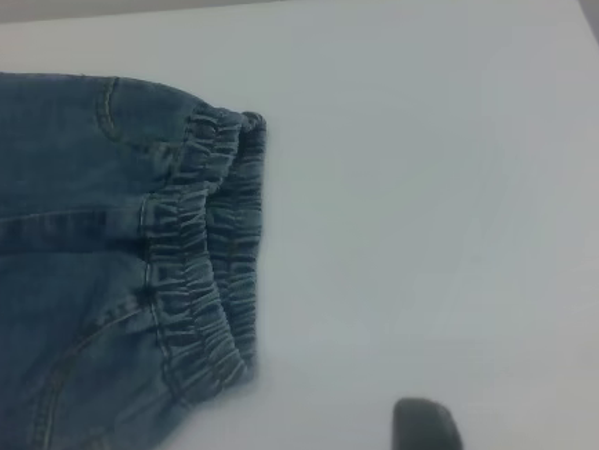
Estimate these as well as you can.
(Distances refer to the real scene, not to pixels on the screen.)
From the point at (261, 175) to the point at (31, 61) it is 9.4 inches.
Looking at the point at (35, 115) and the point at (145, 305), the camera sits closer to the point at (145, 305).
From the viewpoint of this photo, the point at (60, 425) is 18.5 inches away.
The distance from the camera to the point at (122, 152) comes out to 24.4 inches.
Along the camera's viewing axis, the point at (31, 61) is 27.3 inches out.
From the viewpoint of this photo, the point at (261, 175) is 23.6 inches away.
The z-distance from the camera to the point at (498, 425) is 18.3 inches.
